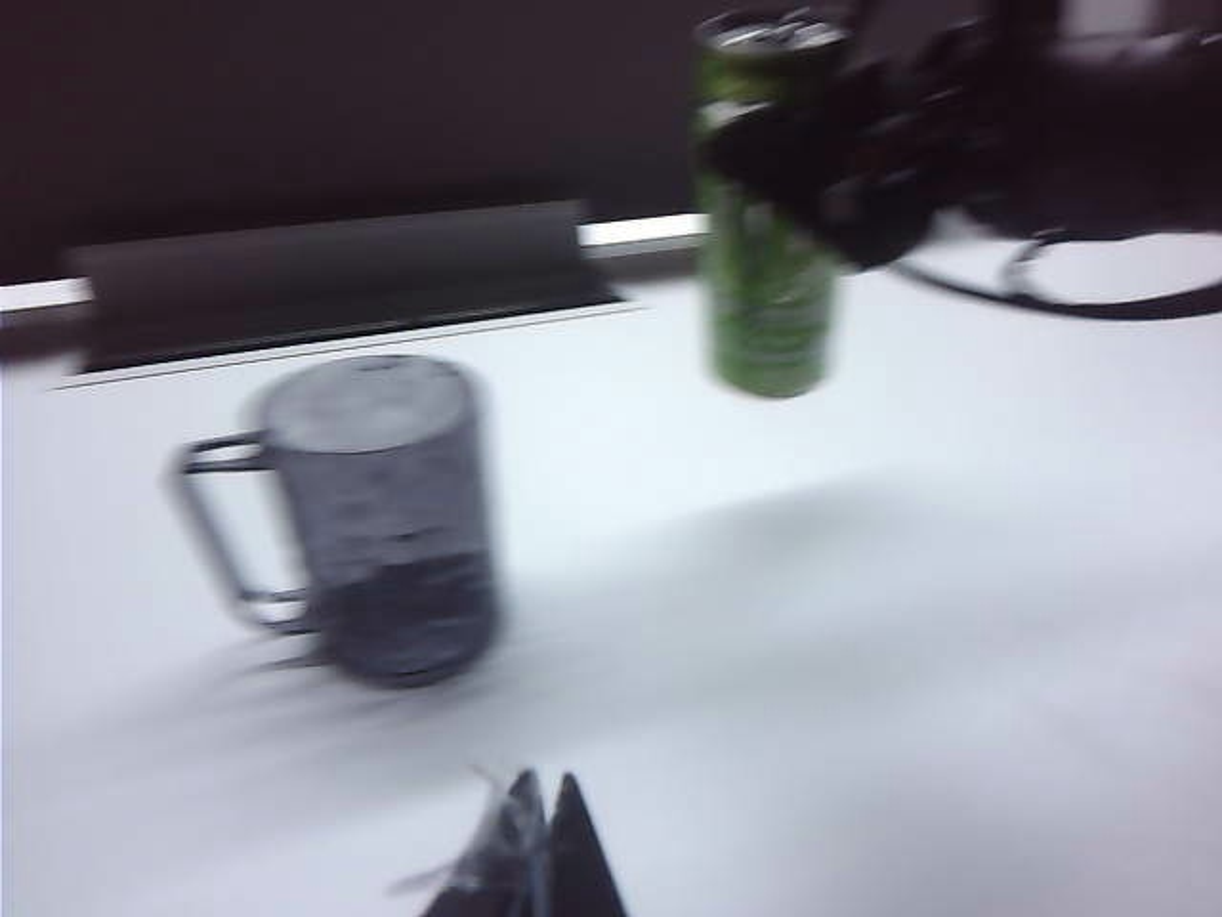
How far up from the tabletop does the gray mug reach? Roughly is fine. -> About 10 centimeters.
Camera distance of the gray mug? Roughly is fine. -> About 27 centimeters.
